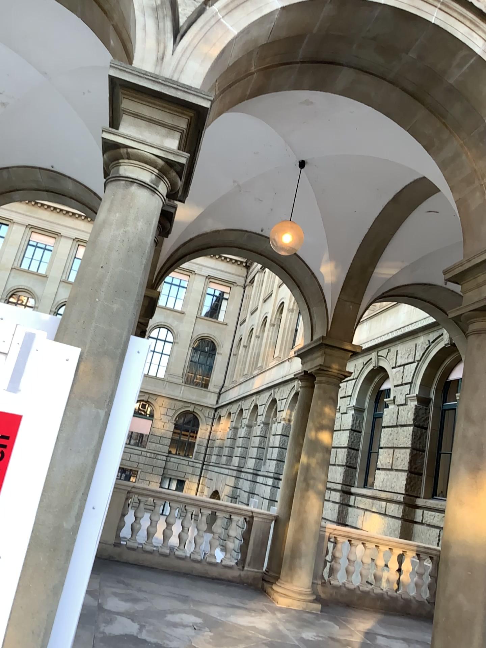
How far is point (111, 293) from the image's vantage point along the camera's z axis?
9.77ft

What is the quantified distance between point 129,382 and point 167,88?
1.74m

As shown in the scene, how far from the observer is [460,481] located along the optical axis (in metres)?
3.89

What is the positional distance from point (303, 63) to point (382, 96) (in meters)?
0.78

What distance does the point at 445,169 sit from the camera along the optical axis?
482cm

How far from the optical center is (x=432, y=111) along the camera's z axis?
455cm

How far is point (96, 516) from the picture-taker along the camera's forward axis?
124 inches

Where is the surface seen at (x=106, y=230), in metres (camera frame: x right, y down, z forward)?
(-0.77, -0.49, 3.04)

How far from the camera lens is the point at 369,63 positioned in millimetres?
4445

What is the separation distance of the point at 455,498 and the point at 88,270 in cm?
302

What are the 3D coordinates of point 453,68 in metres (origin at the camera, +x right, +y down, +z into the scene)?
(1.61, -1.90, 4.11)

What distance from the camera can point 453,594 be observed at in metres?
3.85

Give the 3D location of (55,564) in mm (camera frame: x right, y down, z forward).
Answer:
(-931, 1235, 2691)

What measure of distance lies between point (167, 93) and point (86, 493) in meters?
2.32

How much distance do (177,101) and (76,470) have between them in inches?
85.0

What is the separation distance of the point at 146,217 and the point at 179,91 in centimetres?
78

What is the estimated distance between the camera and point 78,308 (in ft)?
9.57

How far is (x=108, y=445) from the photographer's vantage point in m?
2.96
